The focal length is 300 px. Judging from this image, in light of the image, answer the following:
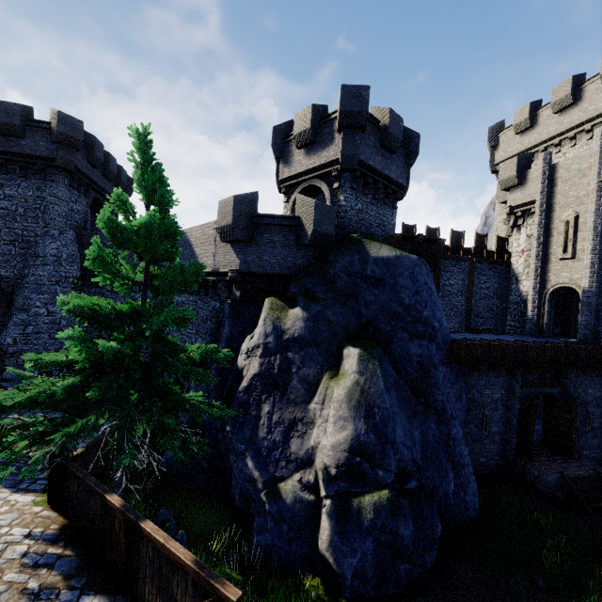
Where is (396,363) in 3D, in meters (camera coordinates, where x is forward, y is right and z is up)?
(11.23, 3.56, -2.33)

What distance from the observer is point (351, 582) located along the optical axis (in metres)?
7.72

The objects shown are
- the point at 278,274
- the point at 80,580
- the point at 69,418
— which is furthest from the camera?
the point at 278,274

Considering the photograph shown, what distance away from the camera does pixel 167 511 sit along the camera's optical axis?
29.6ft

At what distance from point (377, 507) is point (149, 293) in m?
19.4

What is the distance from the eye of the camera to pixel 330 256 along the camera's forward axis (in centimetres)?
1316

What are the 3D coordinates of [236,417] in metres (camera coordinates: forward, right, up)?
(10.22, -2.19, -3.94)

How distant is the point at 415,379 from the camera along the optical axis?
444 inches

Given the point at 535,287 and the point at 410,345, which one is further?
the point at 535,287

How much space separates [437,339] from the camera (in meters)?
12.5

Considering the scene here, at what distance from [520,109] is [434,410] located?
26.6 m

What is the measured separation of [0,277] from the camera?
18.3 m

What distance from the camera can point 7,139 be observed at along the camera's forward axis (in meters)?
17.8

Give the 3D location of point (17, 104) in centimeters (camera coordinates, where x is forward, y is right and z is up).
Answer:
(1739, -1639, 1133)

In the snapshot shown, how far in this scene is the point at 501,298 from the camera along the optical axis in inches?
855

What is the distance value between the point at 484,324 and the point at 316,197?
48.7 feet

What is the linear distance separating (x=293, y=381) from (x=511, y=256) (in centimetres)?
2082

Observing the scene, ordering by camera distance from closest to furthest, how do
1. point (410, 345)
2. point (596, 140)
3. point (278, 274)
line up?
point (410, 345)
point (278, 274)
point (596, 140)

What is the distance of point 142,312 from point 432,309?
1107cm

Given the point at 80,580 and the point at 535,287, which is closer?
the point at 80,580

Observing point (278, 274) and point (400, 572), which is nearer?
point (400, 572)

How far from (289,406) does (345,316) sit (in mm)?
3924

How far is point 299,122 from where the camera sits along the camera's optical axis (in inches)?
633
